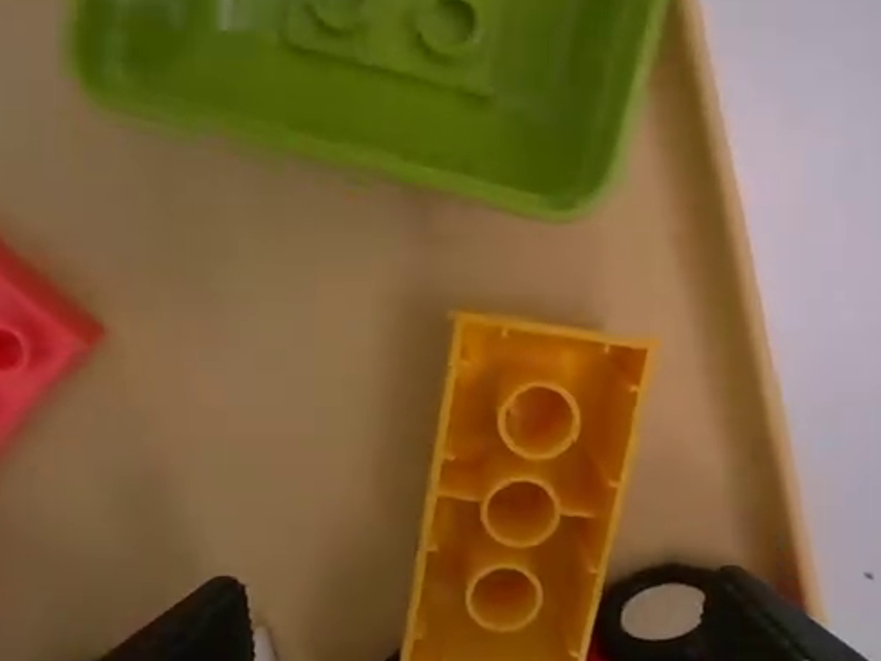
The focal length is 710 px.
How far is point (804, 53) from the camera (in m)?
0.13
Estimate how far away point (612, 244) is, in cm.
13.2
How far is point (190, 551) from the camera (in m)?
0.14
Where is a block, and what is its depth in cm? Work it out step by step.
Location: (540, 398)
Opposite edges: (429, 490), (616, 521)
Apparent size = √((616 − 429)² + (521 − 490)²) = 190 px
Actual size ≈ 3.2 cm
Depth = focal length × actual size ÷ apparent size = 710 × 3.2 ÷ 190 = 12.0 cm
